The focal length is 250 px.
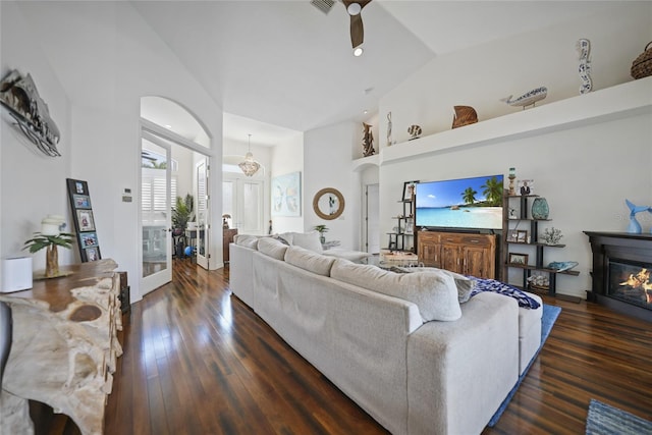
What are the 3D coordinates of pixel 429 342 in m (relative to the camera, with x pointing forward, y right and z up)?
(1.12, 0.46, -0.55)

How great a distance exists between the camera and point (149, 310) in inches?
122

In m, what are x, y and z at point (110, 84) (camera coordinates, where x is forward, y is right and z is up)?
(2.97, -2.52, 1.56)

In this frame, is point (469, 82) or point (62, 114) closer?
point (62, 114)

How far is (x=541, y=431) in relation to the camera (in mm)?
1354

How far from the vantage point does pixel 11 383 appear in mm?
1100

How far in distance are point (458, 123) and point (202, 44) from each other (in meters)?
4.23

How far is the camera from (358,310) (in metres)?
1.47

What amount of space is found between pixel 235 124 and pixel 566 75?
6.57 m

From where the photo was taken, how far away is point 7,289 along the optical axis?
119cm

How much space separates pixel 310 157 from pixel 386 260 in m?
4.44

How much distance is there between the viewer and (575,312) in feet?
9.77

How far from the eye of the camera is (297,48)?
397 cm

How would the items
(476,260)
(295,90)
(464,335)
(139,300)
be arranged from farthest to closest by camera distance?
1. (295,90)
2. (476,260)
3. (139,300)
4. (464,335)

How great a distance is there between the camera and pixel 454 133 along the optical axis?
4.39 m

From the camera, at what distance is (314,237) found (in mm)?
4109

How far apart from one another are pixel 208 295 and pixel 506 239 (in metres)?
4.55

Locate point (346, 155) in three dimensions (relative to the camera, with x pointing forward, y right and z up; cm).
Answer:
(688, 57, 168)

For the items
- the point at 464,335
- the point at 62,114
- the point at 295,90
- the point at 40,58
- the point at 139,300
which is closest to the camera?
the point at 464,335

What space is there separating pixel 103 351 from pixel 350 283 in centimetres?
133

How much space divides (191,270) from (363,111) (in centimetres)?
542

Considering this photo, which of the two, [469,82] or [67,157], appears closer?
[67,157]

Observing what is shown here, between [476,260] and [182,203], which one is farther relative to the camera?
[182,203]
